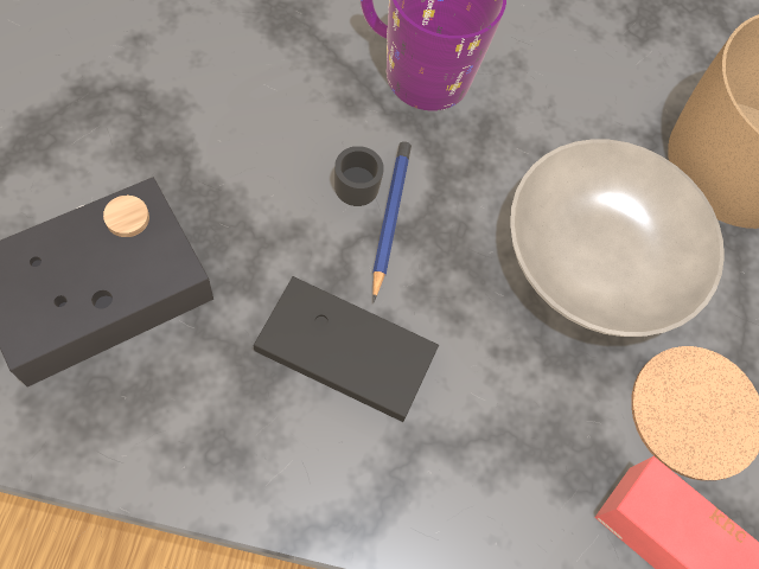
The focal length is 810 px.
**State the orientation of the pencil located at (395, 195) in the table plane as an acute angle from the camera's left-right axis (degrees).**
about 80°

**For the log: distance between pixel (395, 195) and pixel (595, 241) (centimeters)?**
about 16 centimetres

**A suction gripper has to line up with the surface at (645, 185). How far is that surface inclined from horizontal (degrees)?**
about 46°

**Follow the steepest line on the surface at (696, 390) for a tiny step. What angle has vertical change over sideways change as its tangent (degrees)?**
about 0°

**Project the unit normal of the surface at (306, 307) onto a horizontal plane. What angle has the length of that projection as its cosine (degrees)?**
about 90°

